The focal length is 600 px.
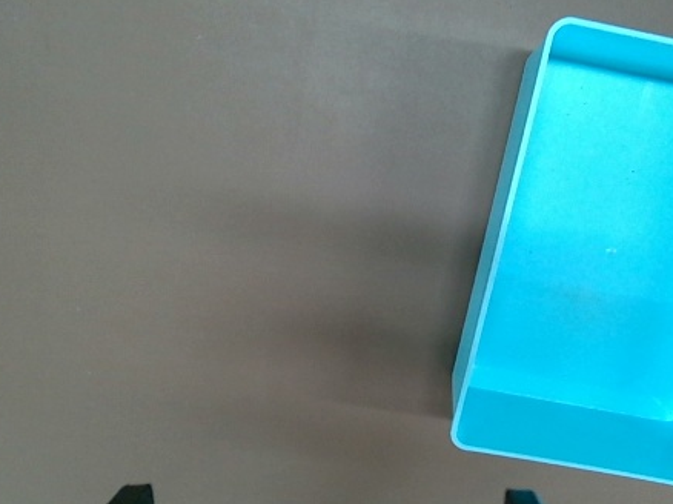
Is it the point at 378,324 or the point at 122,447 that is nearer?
the point at 378,324

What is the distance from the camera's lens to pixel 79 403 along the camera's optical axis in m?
0.59

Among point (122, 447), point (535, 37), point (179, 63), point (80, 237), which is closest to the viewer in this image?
point (535, 37)

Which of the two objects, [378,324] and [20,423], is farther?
[20,423]

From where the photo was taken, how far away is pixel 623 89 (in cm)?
48.2

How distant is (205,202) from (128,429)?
243 millimetres

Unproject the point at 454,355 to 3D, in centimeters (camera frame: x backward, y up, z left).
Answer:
(-54.2, -9.6, -10.9)

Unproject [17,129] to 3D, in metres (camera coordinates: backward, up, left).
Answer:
(-0.534, 0.104, 0.273)

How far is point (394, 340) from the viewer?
1.784 feet

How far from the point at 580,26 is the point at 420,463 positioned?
0.41 metres

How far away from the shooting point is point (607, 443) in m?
0.49

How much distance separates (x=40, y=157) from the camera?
1.762ft

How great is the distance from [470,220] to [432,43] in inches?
5.86

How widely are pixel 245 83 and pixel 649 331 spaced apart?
16.49 inches

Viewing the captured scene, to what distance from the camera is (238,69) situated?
50.6cm

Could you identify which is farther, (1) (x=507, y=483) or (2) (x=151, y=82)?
(1) (x=507, y=483)

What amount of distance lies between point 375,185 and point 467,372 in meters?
0.18

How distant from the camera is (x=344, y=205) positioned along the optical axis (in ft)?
1.71

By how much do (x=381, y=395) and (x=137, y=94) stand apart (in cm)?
34.3

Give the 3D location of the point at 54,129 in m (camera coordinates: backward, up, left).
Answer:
(-0.531, 0.104, 0.241)

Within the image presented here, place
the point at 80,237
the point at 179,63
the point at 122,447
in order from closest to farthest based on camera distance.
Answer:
the point at 179,63
the point at 80,237
the point at 122,447

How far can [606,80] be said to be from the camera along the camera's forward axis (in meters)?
0.48

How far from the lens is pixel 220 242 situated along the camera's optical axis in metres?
0.54
